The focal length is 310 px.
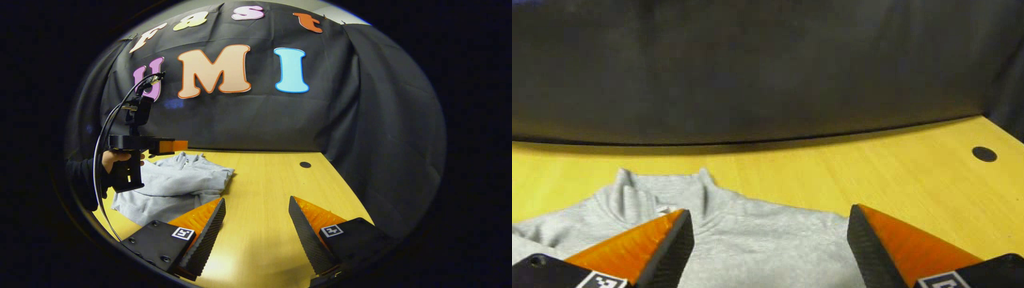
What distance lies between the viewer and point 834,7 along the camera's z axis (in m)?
0.37

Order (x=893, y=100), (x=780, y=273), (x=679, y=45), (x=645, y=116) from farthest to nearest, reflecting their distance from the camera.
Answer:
(x=893, y=100) → (x=645, y=116) → (x=679, y=45) → (x=780, y=273)

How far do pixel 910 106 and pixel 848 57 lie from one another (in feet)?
0.61

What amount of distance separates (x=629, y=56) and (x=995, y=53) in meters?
0.69

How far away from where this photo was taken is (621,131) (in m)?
0.43

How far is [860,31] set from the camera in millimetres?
403

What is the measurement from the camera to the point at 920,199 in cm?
41.2

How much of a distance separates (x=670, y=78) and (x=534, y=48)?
21.4cm

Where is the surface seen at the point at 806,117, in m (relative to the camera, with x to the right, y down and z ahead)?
(0.062, -0.048, 0.477)

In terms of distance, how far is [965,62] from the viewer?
0.48 m

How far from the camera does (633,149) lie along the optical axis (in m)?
0.46

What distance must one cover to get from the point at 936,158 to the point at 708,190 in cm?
40.4

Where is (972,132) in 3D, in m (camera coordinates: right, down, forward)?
(0.465, -0.006, 0.577)

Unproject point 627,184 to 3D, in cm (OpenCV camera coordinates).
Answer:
(-18.1, 6.8, 36.3)

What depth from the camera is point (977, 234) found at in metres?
0.34

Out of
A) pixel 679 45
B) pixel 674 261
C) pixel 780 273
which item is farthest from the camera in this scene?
pixel 679 45

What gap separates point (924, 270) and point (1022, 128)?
0.82 metres

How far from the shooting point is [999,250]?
305mm

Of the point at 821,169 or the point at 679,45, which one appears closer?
the point at 679,45

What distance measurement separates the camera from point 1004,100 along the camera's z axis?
1.906 feet

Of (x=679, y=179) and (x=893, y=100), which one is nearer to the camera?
(x=679, y=179)

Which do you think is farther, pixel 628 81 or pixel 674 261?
pixel 628 81

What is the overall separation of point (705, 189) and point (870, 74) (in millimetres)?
317
